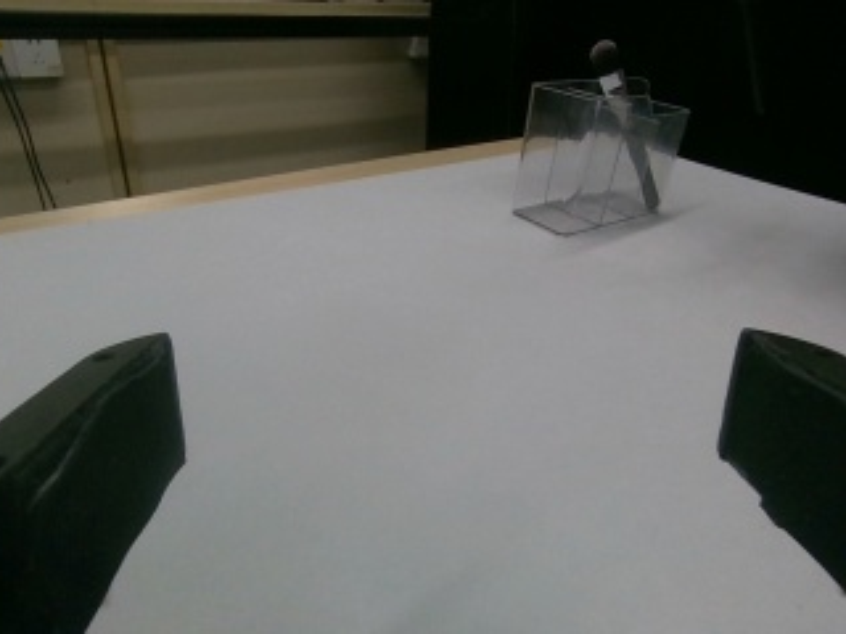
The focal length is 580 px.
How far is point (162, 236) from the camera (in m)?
0.388
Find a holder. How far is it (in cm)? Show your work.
Pixel: (572, 165)
Endpoints: (589, 228), (610, 98)
Span in pixels = √((610 - 589)² + (228 - 98)²) = 132 px
True span ≈ 9.6 cm
Depth = focal length × true span / span in pixels = 580 × 9.6 / 132 = 42.2 cm
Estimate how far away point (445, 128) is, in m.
1.469
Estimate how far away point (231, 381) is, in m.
0.263
